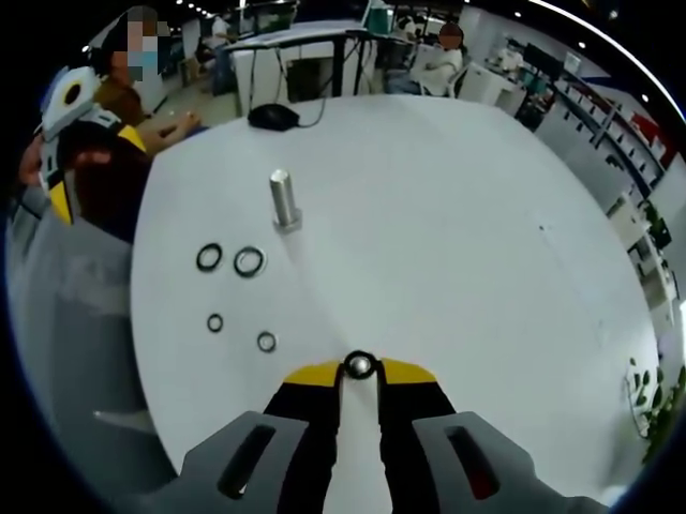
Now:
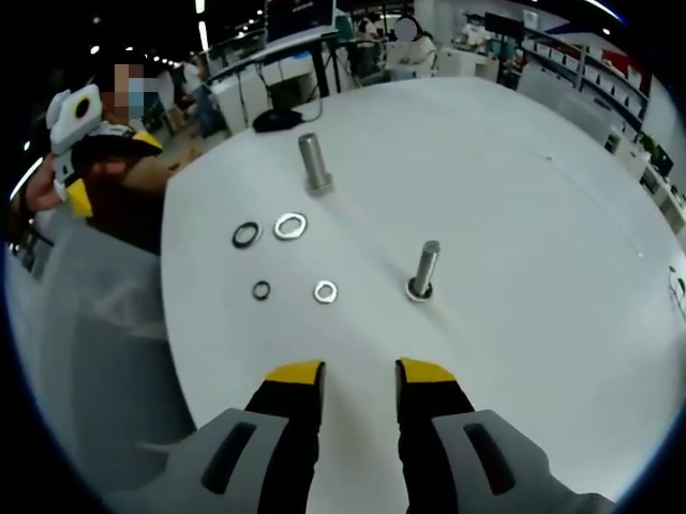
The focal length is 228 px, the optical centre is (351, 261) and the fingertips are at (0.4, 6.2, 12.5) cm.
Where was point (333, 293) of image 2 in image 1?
[274, 343]
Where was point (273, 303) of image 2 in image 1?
[223, 339]
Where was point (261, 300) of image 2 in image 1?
[213, 332]
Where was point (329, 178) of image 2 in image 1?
[298, 215]
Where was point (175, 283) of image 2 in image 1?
[142, 288]
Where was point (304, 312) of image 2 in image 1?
[248, 354]
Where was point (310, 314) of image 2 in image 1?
[252, 358]
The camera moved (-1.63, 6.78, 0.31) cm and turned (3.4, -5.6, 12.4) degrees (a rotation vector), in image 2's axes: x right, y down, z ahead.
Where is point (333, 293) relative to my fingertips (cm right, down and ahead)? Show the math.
Match in image 1: (274, 343)
Lens distortion: too large to triangulate
Depth by eye ≈ 17.5 cm
Right of the camera = (x − centre x) × depth ÷ focal length = (333 − 351) × 17.5 ÷ 228 = -1.4 cm
Down from the camera = (y − centre y) × depth ÷ focal length = (293 − 261) × 17.5 ÷ 228 = 2.5 cm
From the fingertips = (right, down, depth) − fingertips = (-1.4, 2.5, 17.5) − (0.4, 6.2, 12.5) = (-1.8, -3.7, 5.0) cm
If I closed now, would that point be between the fingertips? no
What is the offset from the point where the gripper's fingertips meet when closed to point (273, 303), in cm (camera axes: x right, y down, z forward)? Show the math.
Match in image 1: (223, 339)
Lens distortion: too large to triangulate
Depth by eye ≈ 17.5 cm
Right of the camera ≈ -6.3 cm
Down from the camera ≈ 3.4 cm
From the fingertips = (right, down, depth) − fingertips = (-6.3, 3.4, 17.5) − (0.4, 6.2, 12.5) = (-6.7, -2.8, 5.0) cm
If I closed now, would that point be between the fingertips? no
